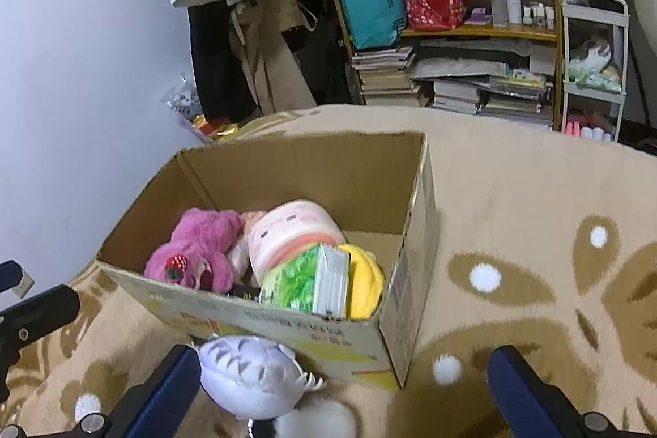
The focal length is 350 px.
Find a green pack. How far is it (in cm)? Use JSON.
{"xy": [298, 281], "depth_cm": 20.1}
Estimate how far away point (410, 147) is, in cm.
23.1
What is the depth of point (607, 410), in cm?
16.6
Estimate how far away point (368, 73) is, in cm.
104.8
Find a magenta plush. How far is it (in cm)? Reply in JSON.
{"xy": [196, 250], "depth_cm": 26.1}
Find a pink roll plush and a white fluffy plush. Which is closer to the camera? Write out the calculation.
Pink roll plush: at (289, 227), depth ≈ 26.7 cm
White fluffy plush: at (315, 434), depth ≈ 18.2 cm
Depths: 18.2 < 26.7
Answer: white fluffy plush
